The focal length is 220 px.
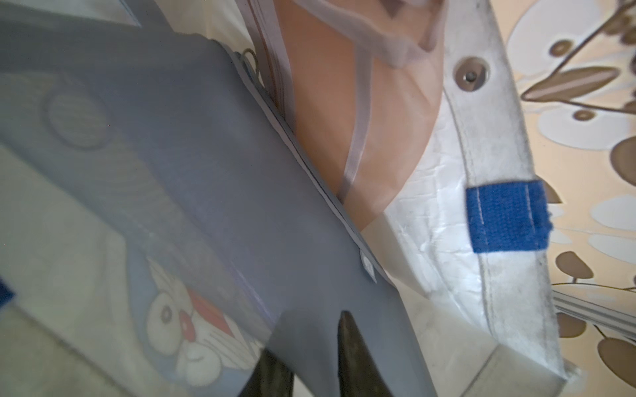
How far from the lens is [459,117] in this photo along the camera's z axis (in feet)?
0.41

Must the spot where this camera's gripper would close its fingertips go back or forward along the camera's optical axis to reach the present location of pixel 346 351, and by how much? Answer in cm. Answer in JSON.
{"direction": "back", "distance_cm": 2.4}

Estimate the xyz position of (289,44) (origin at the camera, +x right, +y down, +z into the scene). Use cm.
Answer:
(-1.5, -7.9, 12.3)

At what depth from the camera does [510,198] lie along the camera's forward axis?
12.2 cm

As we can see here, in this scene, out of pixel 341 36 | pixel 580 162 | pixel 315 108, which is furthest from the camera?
pixel 580 162

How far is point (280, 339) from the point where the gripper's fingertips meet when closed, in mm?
23

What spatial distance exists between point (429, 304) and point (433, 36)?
0.556 ft

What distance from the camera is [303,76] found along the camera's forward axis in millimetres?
136

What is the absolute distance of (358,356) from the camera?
6.9cm

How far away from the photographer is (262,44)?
136 mm

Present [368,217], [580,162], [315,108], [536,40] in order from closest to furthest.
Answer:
[315,108]
[368,217]
[536,40]
[580,162]

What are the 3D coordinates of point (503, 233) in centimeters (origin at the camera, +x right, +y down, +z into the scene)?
(10.7, 1.9, 12.7)

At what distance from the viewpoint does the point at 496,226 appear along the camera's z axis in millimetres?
129

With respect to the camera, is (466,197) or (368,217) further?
(368,217)

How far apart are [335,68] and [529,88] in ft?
0.97

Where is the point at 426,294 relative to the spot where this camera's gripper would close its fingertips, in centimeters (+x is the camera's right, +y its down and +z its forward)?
(8.8, 2.2, 8.2)

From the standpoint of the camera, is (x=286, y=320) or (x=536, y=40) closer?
(x=286, y=320)

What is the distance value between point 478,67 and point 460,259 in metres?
0.10

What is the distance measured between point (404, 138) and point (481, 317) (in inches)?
4.53

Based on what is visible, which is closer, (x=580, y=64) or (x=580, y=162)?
(x=580, y=64)

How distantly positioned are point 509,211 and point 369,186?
0.09 m

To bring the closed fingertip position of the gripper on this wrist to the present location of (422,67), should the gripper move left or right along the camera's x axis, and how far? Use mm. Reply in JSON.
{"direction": "right", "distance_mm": 45}

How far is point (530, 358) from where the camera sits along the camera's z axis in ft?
0.40

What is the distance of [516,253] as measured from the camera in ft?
0.41

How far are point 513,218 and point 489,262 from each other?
0.094 ft

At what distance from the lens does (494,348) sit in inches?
5.26

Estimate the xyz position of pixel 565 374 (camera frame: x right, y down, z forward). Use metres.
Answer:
(0.125, 0.084, 0.112)
